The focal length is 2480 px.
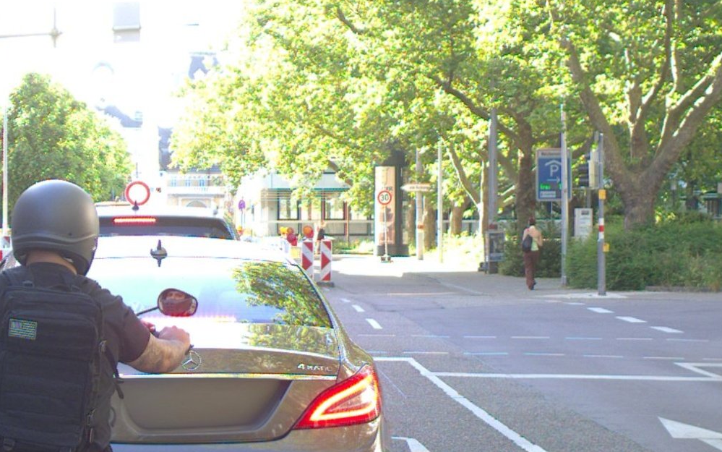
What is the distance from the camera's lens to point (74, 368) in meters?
7.02

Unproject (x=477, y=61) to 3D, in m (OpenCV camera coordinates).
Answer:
(3.26, -4.58, 70.00)

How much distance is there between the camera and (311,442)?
9.68 m

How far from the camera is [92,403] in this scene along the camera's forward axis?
707cm

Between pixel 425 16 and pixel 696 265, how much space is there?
18.3m

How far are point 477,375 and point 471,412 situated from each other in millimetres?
4934

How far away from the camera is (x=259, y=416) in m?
9.68

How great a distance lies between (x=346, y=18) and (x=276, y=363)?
231 ft

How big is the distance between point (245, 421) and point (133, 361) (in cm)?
247

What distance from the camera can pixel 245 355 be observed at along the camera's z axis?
32.1ft

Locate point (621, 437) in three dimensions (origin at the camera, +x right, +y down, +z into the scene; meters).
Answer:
(1.87, 1.51, 17.96)

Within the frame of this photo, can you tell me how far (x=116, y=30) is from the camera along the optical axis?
51746 mm

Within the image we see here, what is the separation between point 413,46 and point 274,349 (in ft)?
203

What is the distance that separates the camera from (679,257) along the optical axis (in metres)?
55.1

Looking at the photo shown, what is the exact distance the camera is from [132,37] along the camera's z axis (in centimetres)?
5177

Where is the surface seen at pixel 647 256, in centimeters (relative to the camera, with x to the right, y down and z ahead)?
(639, 68, 5580)

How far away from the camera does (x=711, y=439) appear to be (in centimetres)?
1796
